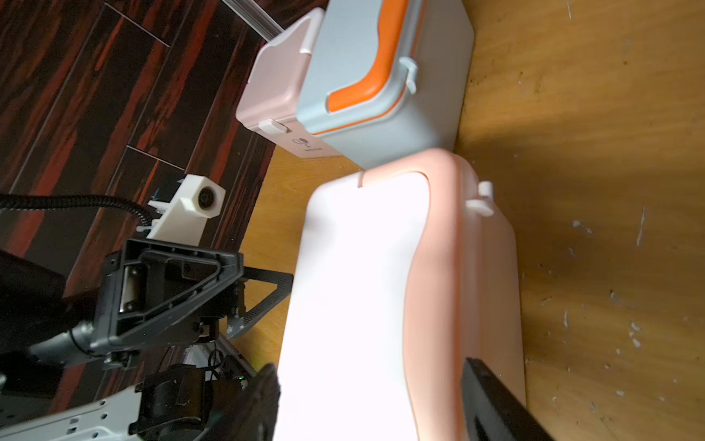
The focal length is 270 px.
### How much is the distance from the point at (x=114, y=227) to the point at (x=577, y=87), in meters?
0.835 m

### Could you estimate how far the point at (x=408, y=162) is from the camera, in meters?
0.204 m

### How far does the point at (x=509, y=48) sit from the point at (x=144, y=390), in meters?
0.658 m

### If you measured from the camera, how much farther would the point at (x=144, y=390) be than the point at (x=577, y=87), in meters?
0.129 m

### Quick one: depth of the point at (x=257, y=9), in meters?
0.730 m

### Looking at this photo, what's the depth of the point at (x=198, y=106), in meters?
0.697 m

### In three-dimensional space, how far apart are the point at (x=257, y=9) and the point at (x=408, y=162), in meters?
0.767 m

### I want to know how far the point at (x=509, y=48) is from the camera. In meters, please.
0.340 m

